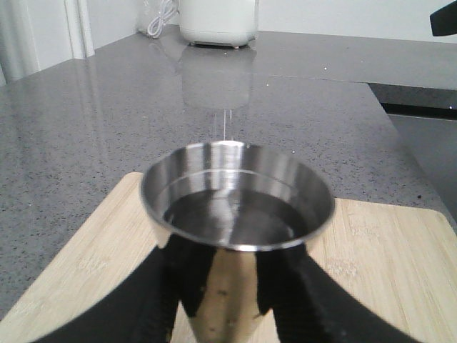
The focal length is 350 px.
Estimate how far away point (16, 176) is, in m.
0.344
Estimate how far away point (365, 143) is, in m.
0.449
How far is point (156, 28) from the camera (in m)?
1.034
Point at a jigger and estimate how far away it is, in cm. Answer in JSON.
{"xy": [229, 204], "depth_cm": 11.4}
